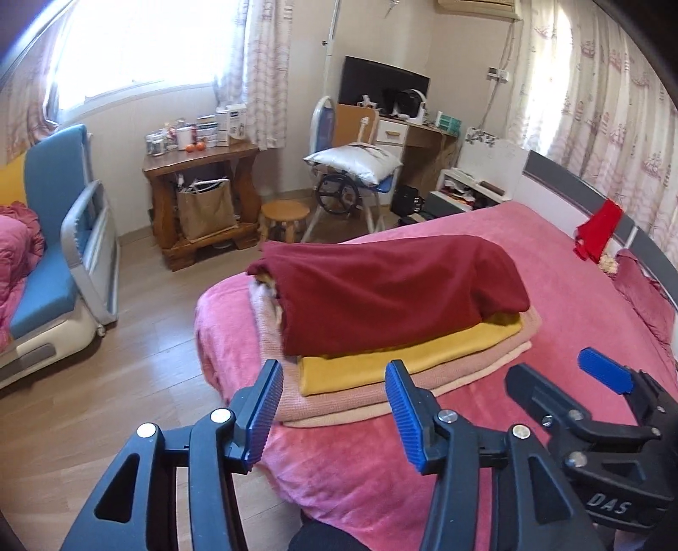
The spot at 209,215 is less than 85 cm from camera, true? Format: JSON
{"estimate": false}
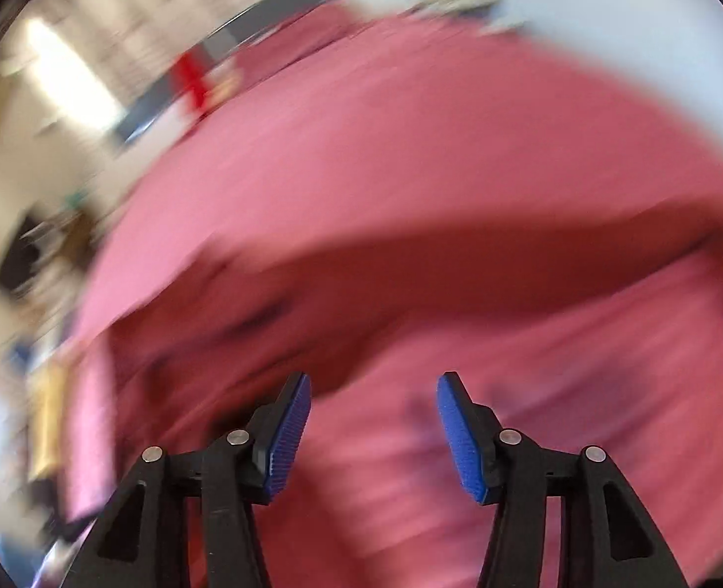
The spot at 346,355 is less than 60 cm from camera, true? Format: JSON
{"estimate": true}
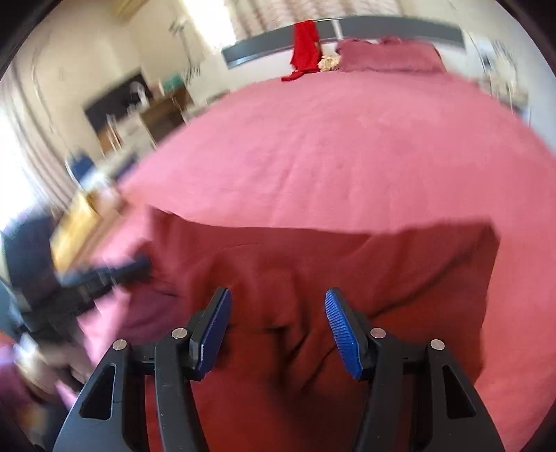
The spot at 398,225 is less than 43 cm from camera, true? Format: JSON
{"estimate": true}
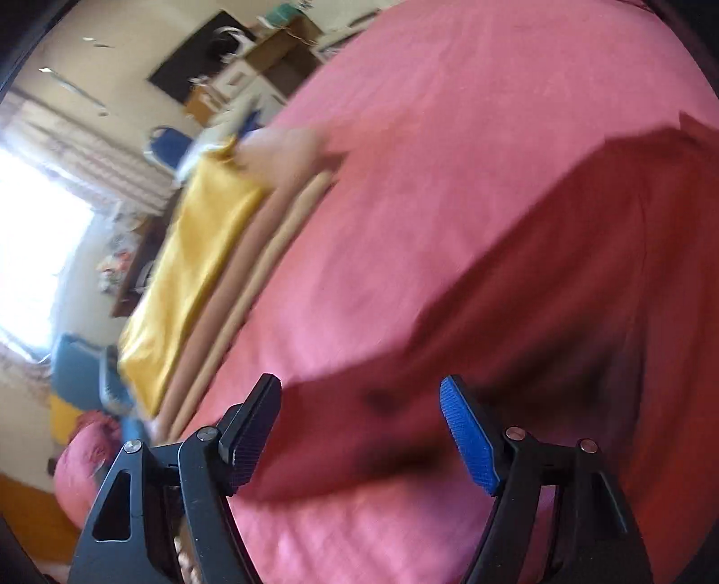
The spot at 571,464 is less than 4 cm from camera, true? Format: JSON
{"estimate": false}
